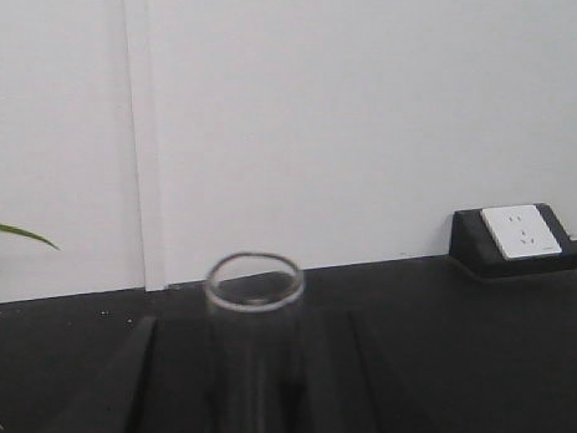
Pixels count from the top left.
Give me the range from the camera to the surface at <47, 169>. Give it in centimeters. Roughly is fine. Don't use digits.
Answer:
seventy-three centimetres
is the surface at <437, 222> closer than 43 centimetres to the camera
Reply YES or NO.
Answer:
NO
From the camera's point of view, is the surface at <410, 249> or the surface at <134, 417> farther away?
Answer:
the surface at <410, 249>
